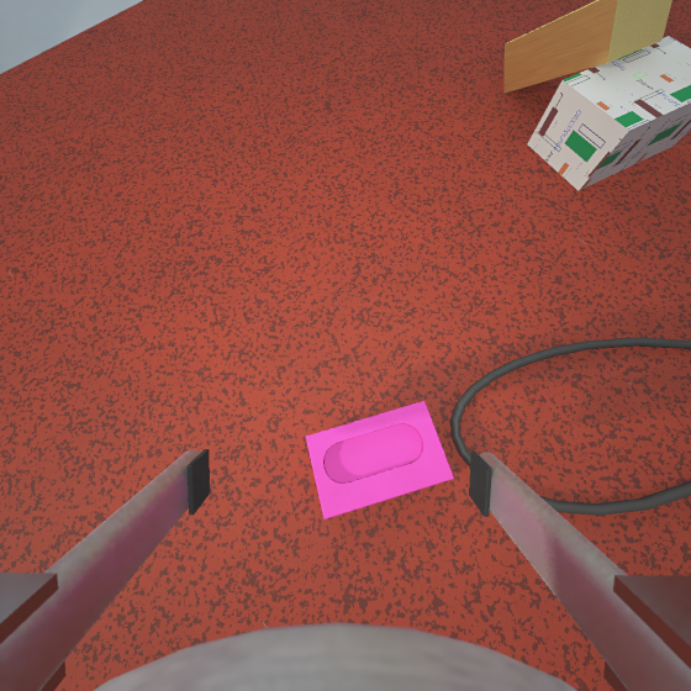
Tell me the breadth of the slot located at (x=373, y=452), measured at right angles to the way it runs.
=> 2.1cm
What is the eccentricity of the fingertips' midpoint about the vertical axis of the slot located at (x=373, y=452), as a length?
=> 1.7cm
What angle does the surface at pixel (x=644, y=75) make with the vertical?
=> 90°
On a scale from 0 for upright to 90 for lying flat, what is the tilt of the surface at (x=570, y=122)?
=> 0°
